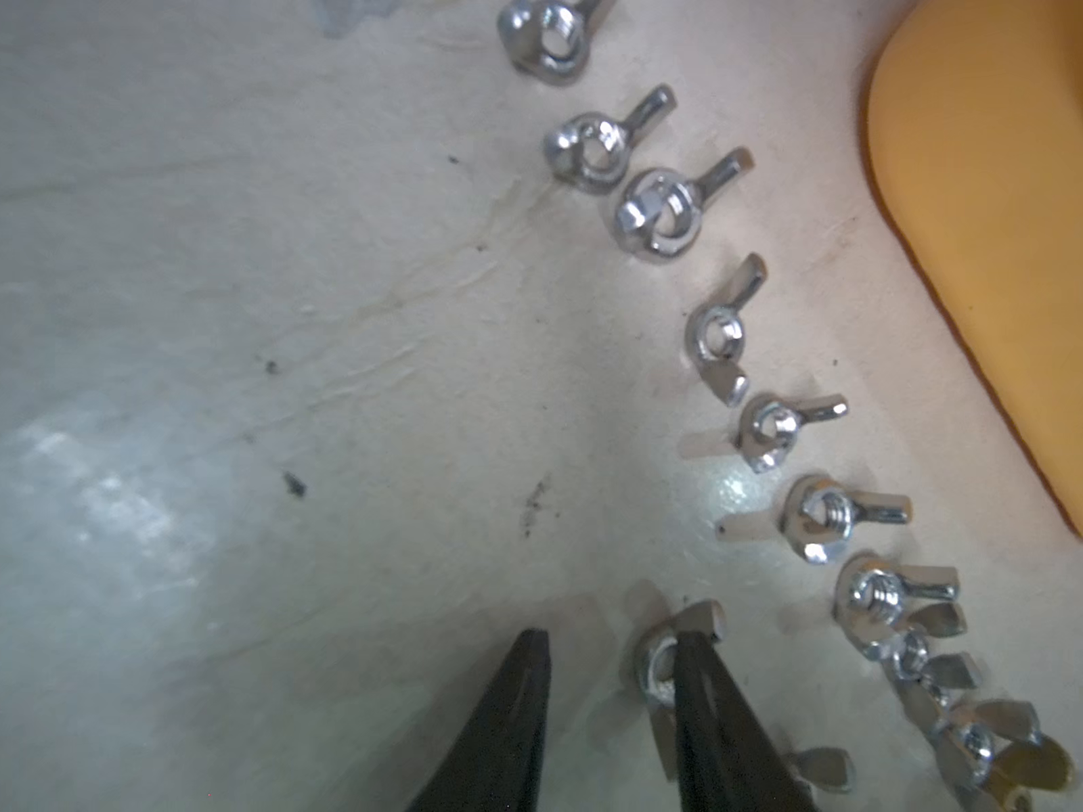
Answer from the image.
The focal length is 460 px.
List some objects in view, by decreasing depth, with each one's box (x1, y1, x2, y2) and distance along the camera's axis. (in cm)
- silver metal wing nut: [611, 147, 754, 263]; 11.5 cm
- silver metal wing nut: [543, 85, 677, 194]; 11.0 cm
- silver metal wing nut: [497, 0, 613, 85]; 10.8 cm

